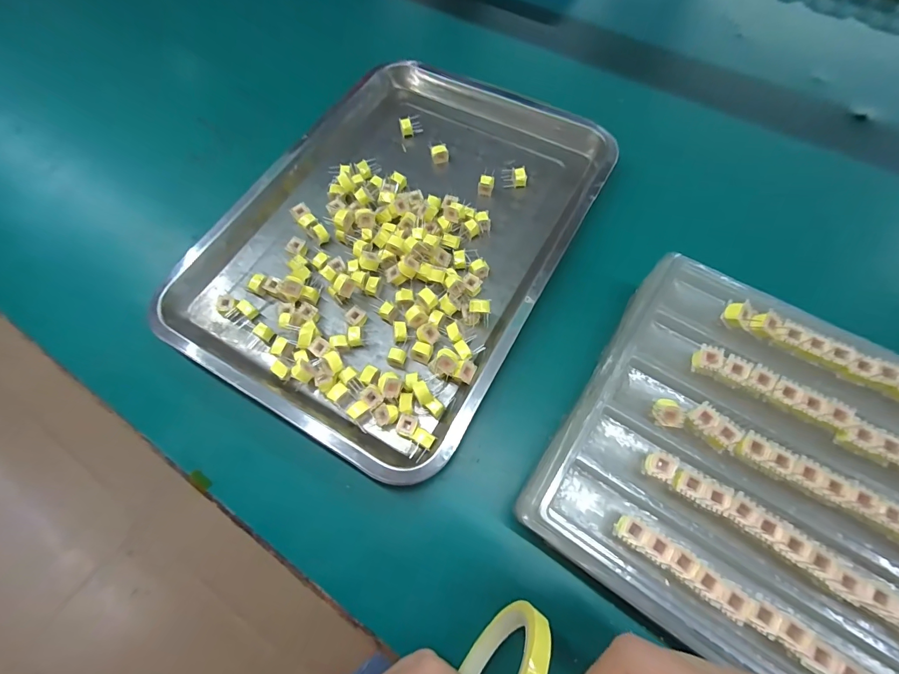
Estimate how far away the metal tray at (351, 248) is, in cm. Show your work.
Endpoints: (490, 87), (294, 427)
Physical size ≈ 36.8 cm
Apparent size = √((490 - 294)² + (427 - 87)²) = 392 px
Focal length ≈ 390 px
Depth = focal length · physical size / apparent size = 390 · 36.8 / 392 = 36.6 cm
